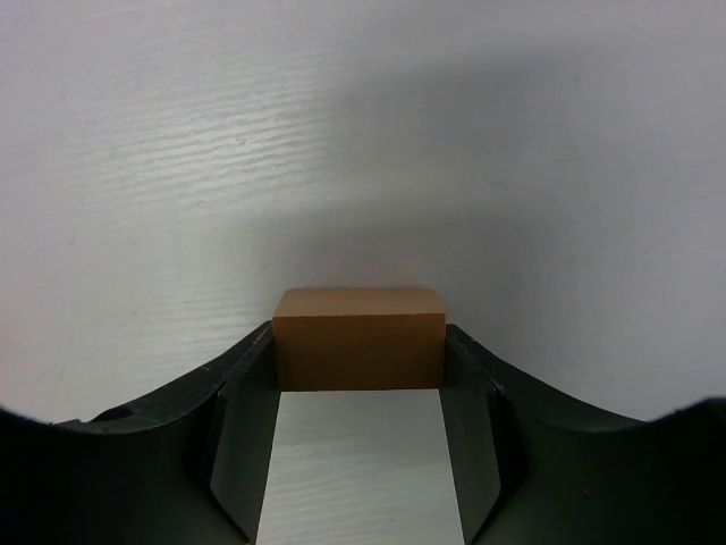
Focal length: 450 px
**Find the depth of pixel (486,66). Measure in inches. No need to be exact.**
5 inches

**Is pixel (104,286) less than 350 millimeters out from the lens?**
yes

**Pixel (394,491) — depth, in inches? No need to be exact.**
7 inches

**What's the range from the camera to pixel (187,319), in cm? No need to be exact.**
15 centimeters

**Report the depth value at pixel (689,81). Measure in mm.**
131 millimeters

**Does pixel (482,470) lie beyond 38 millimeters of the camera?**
yes

